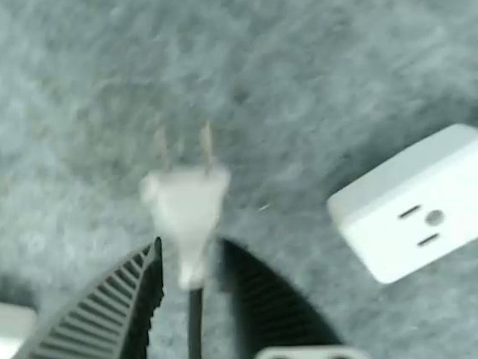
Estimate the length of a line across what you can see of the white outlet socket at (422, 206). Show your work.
Actual span ≈ 3.4 cm
Edges: (394, 155), (448, 252)
Span in the image = √((448 − 394)² + (252 − 155)²) = 111 px
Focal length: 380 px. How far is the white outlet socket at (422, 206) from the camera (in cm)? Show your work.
Distance = focal length × actual span / span in the image = 380 × 3.4 / 111 = 11.6 cm
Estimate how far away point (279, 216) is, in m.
0.138
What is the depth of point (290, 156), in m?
0.130
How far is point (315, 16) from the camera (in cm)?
11.6
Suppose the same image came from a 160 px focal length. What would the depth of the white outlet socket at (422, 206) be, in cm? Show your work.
Distance = focal length × actual span / span in the image = 160 × 3.4 / 111 = 4.9 cm
